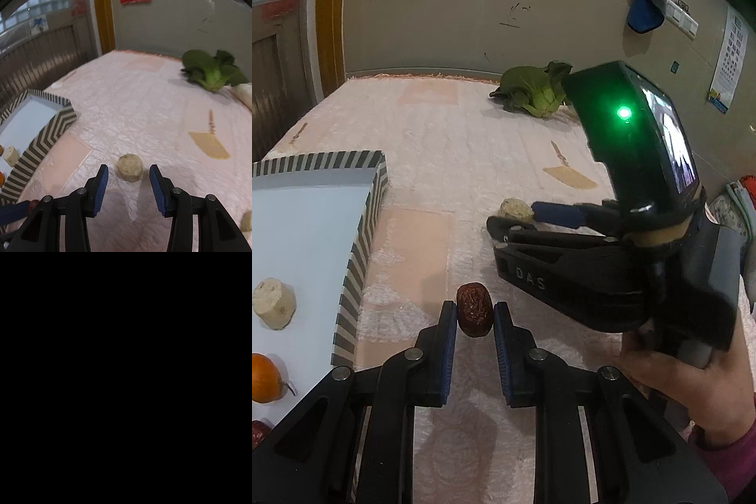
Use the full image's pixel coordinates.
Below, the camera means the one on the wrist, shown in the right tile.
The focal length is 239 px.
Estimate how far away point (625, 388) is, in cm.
5.3
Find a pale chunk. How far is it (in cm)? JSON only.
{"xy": [274, 304], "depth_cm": 11.4}
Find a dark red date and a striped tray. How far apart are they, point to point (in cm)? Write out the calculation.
Dark red date: at (474, 309), depth: about 11.0 cm
Striped tray: at (358, 248), depth: about 13.8 cm
Offset in the image plane: about 7.9 cm
Depth offset = 13.8 - 11.0 = 2.8 cm
Distance = sqrt(offset in the image plane^2 + depth offset^2) = sqrt(7.9^2 + 2.8^2) = 8.4 cm
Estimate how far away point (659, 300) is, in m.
0.07
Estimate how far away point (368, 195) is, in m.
0.15
